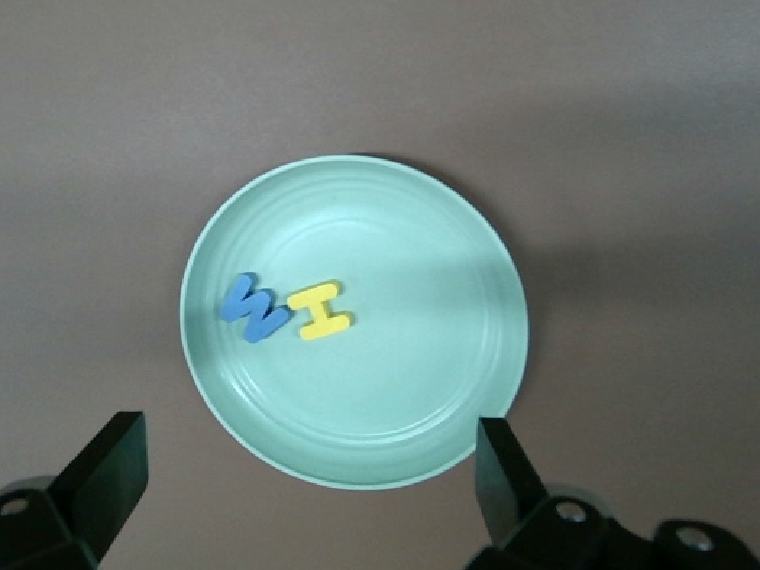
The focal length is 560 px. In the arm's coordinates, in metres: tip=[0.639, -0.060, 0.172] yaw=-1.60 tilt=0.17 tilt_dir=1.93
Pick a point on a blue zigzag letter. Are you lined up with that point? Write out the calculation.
Blue zigzag letter: pixel (242, 303)
Spot straight below the gripper: (376, 294)
Gap right in the picture ≈ -0.081 m
Gap up in the picture ≈ -0.006 m
Picture right, in the arm's axes = (cos(yaw), sin(yaw)) = (cos(-1.60), sin(-1.60)) = (-0.029, -1.000)
Picture up, in the arm's axes = (-sin(yaw), cos(yaw)) = (1.000, -0.029)
Move = gap right · picture right + gap up · picture up = -0.081 · (-0.029, -1.000) + (-0.006) · (1.000, -0.029) = (-0.004, 0.081) m
Goal = tip + move = (0.639, -0.060) + (-0.004, 0.081) = (0.635, 0.021) m
Distance to move = √((-0.004)² + 0.081²) = 0.081 m
Lined up (within 0.02 m)? 0.081 ≥ 0.02, so no
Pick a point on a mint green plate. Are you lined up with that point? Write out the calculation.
Mint green plate: pixel (369, 407)
Spot straight below the gripper: (376, 294)
Gap right in the picture ≈ -0.005 m
Gap up in the picture ≈ -0.072 m
Picture right, in the arm's axes = (cos(yaw), sin(yaw)) = (cos(-1.60), sin(-1.60)) = (-0.029, -1.000)
Picture up, in the arm's axes = (-sin(yaw), cos(yaw)) = (1.000, -0.029)
Move = gap right · picture right + gap up · picture up = -0.005 · (-0.029, -1.000) + (-0.072) · (1.000, -0.029) = (-0.072, 0.007) m
Goal = tip + move = (0.639, -0.060) + (-0.072, 0.007) = (0.567, -0.053) m
Distance to move = √((-0.072)² + 0.007²) = 0.072 m
Lined up (within 0.02 m)? 0.072 ≥ 0.02, so no
